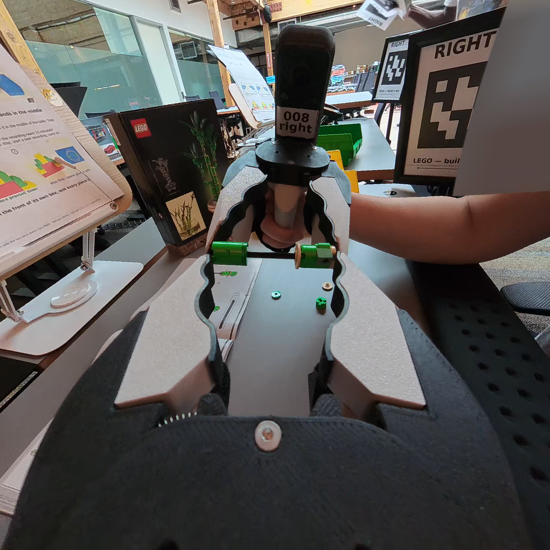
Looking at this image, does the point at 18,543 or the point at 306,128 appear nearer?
the point at 18,543

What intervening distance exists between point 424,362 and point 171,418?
0.076 metres

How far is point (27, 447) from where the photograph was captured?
0.242 metres

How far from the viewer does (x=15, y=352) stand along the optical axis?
0.347 m

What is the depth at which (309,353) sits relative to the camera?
29.2 cm

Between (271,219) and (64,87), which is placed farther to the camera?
(64,87)

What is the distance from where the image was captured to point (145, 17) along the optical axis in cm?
476.9

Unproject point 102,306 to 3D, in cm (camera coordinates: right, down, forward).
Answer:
(-30.0, 5.4, 40.2)

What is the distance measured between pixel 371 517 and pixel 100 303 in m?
0.491

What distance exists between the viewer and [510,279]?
4.278 feet

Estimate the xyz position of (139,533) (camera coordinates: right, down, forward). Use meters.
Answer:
(-0.023, 0.043, 0.038)

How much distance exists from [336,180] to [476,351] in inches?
9.27

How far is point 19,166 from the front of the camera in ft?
1.019

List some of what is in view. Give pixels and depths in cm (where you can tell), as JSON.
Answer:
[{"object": "green ring", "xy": [276, 294]}, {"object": "instruction booklet", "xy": [238, 285], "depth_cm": 41.1}, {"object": "grey table", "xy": [276, 342], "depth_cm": 31.0}, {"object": "green cylinder", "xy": [229, 253], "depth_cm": 14.9}]

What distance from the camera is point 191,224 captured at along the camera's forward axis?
19.50 inches

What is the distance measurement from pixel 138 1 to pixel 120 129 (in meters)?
7.187

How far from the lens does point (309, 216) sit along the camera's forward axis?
21.6 centimetres

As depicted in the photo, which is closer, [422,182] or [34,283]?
[422,182]
